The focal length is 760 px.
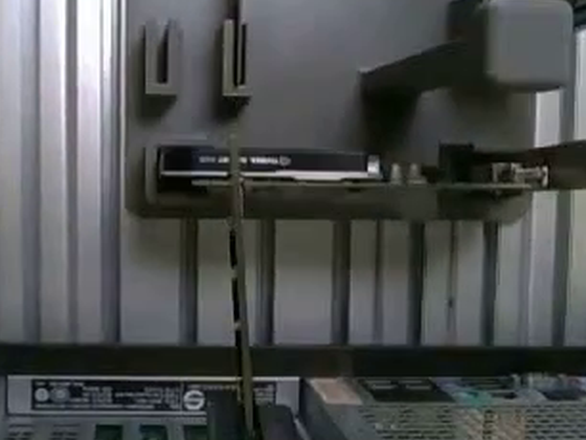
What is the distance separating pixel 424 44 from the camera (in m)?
0.391

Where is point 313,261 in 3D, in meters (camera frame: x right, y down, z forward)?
(0.009, 0.021, 0.399)

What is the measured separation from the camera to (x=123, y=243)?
376 mm

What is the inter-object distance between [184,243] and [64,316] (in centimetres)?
7.2

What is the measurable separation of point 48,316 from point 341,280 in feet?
0.501

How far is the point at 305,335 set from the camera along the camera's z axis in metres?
0.400

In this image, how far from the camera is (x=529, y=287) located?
425 millimetres

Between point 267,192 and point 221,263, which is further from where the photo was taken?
point 221,263

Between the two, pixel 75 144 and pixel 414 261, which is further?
pixel 414 261

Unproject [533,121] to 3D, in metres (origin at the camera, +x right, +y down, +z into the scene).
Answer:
(0.124, -0.051, 0.412)

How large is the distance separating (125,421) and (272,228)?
0.400ft

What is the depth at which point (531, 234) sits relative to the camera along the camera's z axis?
0.423 meters

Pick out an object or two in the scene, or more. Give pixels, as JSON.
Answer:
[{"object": "green expansion card", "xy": [240, 289]}]

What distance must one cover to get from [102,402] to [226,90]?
16.2 centimetres

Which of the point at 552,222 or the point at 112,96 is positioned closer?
the point at 112,96

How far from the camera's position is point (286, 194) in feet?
1.066

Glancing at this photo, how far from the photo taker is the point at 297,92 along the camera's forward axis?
1.242 ft

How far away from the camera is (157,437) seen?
34.4 centimetres
